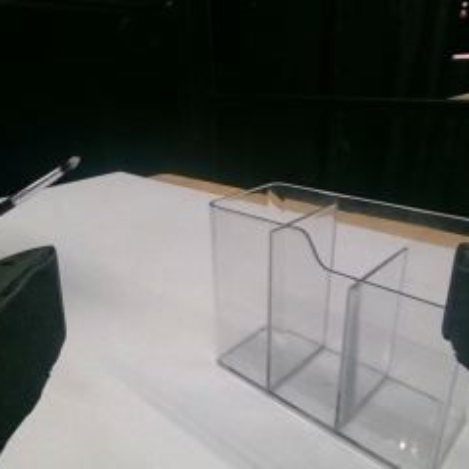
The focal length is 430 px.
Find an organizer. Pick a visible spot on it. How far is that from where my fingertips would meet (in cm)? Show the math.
Where the fingertips would meet: at (249, 259), depth: about 11.2 cm
Organizer: at (313, 321), depth: about 19.4 cm
Forward = object depth - fingertip depth = 19.4 - 11.2 = 8.2 cm
Right of the fingertips: about 3.6 cm
Down from the fingertips: about 3.3 cm
Total distance = sqrt(forward^2 + right^2 + down^2) = sqrt(8.2^2 + 3.6^2 + 3.3^2) = 9.5 cm
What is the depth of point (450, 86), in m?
1.770
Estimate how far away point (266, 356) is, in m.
0.226
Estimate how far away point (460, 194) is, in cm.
193.0
